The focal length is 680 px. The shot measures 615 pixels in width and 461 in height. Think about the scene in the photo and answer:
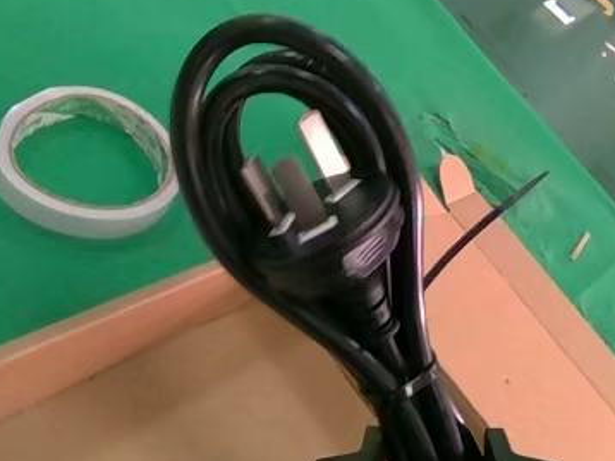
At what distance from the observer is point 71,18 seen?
43.5cm

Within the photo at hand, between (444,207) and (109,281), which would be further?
(444,207)

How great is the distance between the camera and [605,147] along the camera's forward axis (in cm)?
255.4

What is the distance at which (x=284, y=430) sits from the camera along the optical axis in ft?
1.07

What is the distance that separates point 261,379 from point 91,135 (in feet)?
0.54

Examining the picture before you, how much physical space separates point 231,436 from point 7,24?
0.881 feet

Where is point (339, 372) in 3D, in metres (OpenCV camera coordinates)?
(0.018, 0.075, 0.361)

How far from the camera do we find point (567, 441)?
0.38 meters

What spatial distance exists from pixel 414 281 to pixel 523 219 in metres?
0.43

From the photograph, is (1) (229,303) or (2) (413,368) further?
(1) (229,303)

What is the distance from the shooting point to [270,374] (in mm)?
342

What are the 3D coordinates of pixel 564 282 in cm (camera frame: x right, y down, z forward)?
(20.2, 4.2, 51.1)

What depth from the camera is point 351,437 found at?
1.116 ft

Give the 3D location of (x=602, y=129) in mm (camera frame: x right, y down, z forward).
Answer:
(1221, -416, 2647)

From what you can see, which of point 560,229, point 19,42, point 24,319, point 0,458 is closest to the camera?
point 0,458

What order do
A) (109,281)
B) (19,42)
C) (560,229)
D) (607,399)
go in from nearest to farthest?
(109,281)
(19,42)
(607,399)
(560,229)

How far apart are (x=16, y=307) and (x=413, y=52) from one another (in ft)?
1.42

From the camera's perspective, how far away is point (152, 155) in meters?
0.39

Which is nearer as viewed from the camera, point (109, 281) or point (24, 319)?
point (24, 319)

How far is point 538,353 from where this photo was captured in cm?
42.9

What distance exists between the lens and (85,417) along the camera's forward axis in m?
0.29

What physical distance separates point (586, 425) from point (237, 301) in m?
0.23

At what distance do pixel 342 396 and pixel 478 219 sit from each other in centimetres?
20.8
